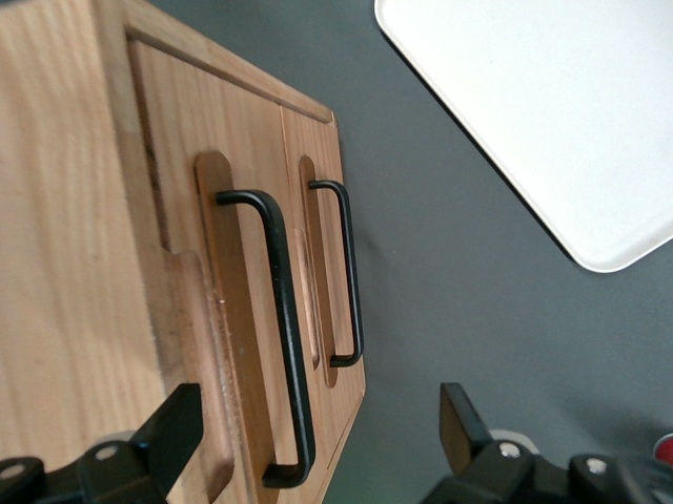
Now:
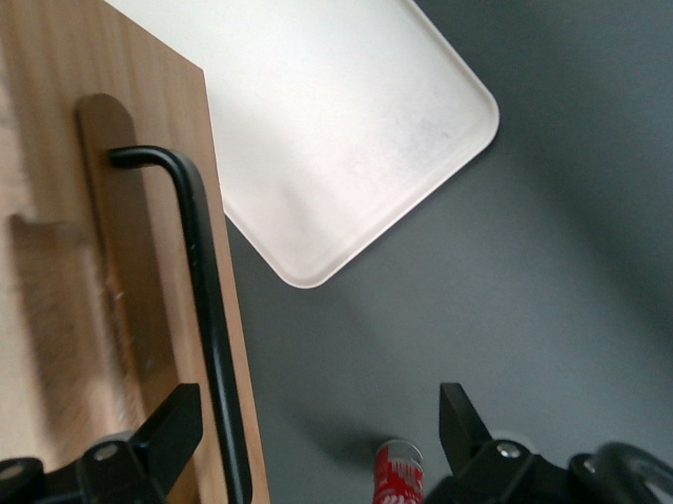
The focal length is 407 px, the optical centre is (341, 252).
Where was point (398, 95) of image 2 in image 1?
out of view
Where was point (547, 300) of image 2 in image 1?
out of view
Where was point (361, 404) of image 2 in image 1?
[644, 393]
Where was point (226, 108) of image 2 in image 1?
[532, 87]
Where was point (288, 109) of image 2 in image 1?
[604, 87]
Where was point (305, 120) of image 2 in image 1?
[623, 98]
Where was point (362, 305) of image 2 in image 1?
[661, 291]
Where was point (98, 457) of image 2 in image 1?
on the gripper
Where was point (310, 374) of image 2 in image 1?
[589, 359]
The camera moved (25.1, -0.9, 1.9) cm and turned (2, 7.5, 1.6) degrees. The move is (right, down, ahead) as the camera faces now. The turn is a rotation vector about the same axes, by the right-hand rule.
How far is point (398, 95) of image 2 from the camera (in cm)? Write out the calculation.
Same point in image 1: out of view, so can't triangulate
Depth by eye ≈ 38.9 cm
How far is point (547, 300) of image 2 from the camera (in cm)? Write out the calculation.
Same point in image 1: out of view, so can't triangulate
Depth by eye ≈ 40.2 cm
